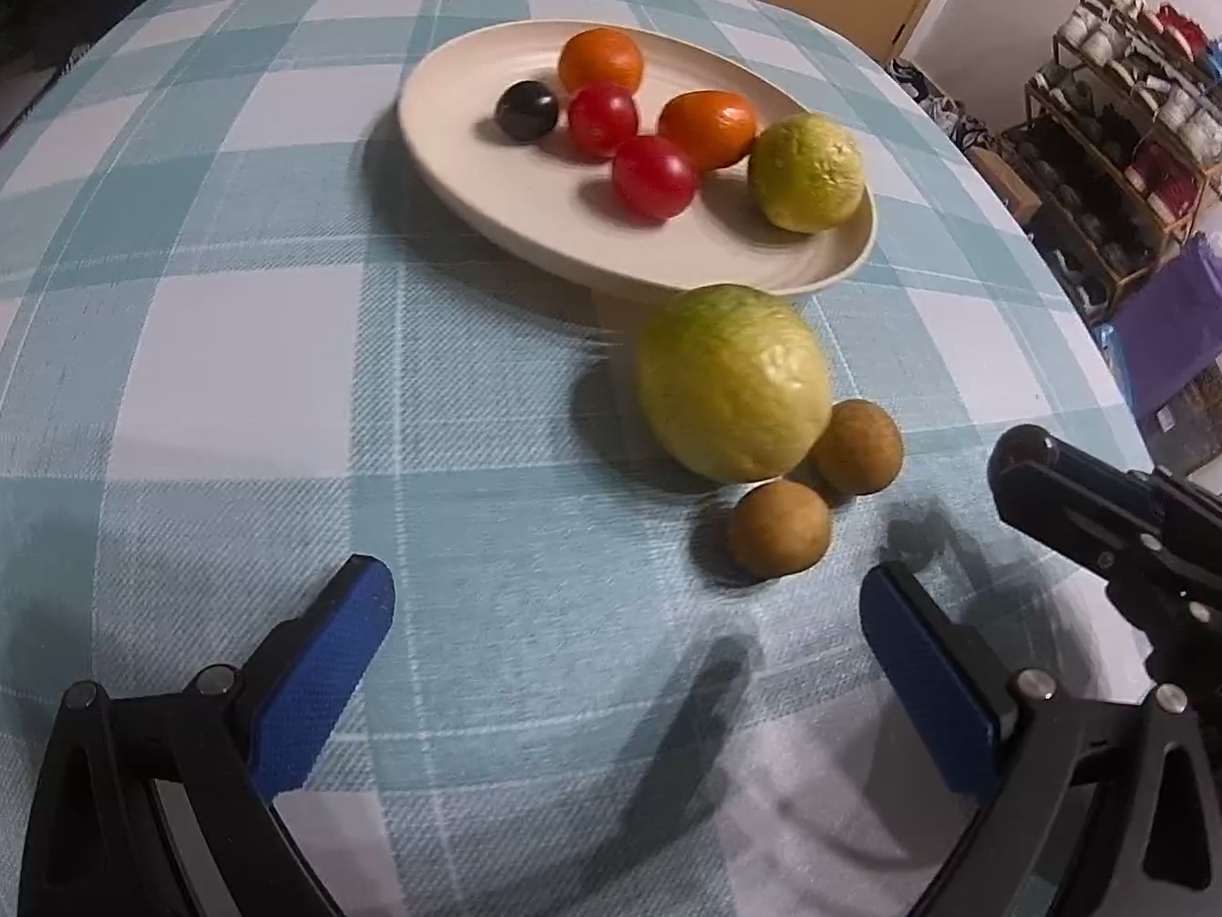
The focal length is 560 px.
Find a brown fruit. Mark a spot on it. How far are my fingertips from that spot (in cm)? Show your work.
Where the fingertips would meet: at (626, 546), depth ≈ 13.1 cm
Brown fruit: at (780, 526), depth ≈ 14.8 cm
Ahead = object depth - fingertip depth = 14.8 - 13.1 = 1.7 cm
Right of the fingertips ≈ 4.3 cm
Down from the fingertips ≈ 0.0 cm
Total distance = sqrt(ahead^2 + right^2 + down^2) = sqrt(1.7^2 + 4.3^2 + 0.0^2) = 4.6 cm
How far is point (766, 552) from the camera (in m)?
0.149
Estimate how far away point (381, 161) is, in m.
0.217
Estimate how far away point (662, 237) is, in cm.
22.8
